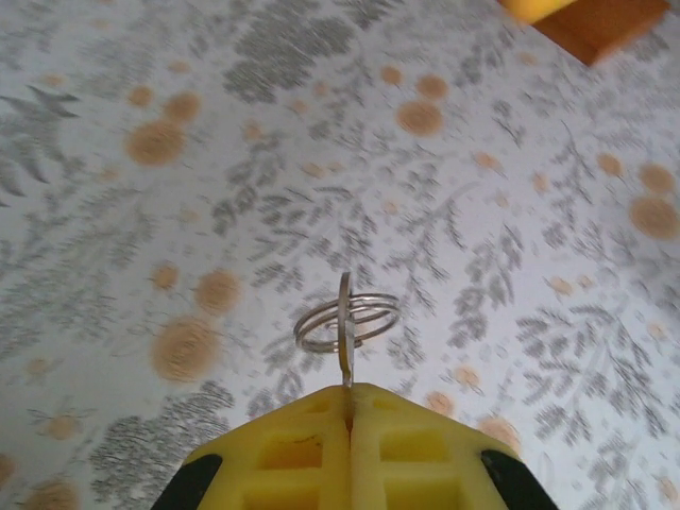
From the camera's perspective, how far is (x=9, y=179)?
0.312 metres

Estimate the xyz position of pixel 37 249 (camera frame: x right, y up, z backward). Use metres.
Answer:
(-0.215, 0.005, -0.287)

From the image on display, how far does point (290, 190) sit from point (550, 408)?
0.759 feet

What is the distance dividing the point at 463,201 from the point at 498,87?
13.5 centimetres

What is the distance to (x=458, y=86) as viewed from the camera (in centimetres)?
37.5

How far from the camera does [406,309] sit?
28.0cm

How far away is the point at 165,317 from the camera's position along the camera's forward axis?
0.887 ft

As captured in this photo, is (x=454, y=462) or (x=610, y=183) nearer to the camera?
(x=454, y=462)

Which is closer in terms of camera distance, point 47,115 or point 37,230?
point 37,230

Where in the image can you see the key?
(345, 318)

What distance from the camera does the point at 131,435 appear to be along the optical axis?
23.9 cm

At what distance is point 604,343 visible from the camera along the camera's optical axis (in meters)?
0.274

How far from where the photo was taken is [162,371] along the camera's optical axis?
0.837 ft

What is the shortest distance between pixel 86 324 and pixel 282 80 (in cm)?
25.3

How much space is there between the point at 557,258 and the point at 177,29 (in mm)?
395

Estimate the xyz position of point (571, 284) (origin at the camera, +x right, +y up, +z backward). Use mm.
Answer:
(162, -20, -292)

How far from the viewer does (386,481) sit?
58mm

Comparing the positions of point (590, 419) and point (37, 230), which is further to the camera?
point (37, 230)
